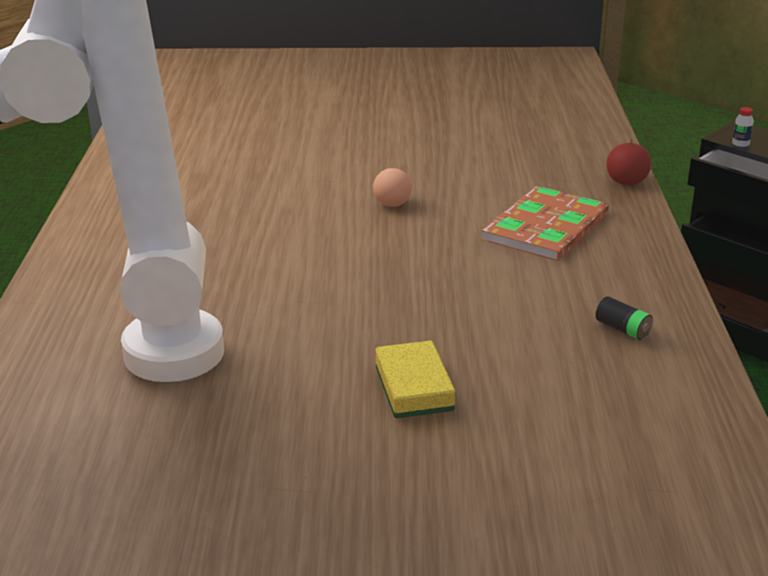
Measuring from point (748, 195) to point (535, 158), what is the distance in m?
1.205

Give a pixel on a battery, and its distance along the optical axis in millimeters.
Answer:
[624, 318], 1360 millimeters

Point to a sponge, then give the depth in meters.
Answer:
(415, 379), 1.250 meters

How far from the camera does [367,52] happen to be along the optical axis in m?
2.287

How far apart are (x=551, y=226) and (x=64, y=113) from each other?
2.337 feet

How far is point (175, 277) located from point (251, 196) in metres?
0.496

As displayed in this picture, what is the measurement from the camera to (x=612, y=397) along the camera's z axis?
126.7cm

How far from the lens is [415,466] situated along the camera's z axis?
1166mm

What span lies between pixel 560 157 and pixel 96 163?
74.4cm

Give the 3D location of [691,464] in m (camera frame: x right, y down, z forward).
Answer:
(0.313, 0.180, 1.164)

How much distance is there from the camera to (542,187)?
5.702 feet

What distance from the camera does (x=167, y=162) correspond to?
47.30 inches

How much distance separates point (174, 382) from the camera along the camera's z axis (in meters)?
1.297

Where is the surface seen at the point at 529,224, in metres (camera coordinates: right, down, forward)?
(0.203, -0.089, 1.598)

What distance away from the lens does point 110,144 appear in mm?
1182

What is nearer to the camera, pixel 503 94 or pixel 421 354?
pixel 421 354

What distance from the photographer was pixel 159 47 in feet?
7.603

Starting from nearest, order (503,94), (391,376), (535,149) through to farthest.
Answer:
1. (391,376)
2. (535,149)
3. (503,94)

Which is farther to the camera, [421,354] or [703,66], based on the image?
[703,66]
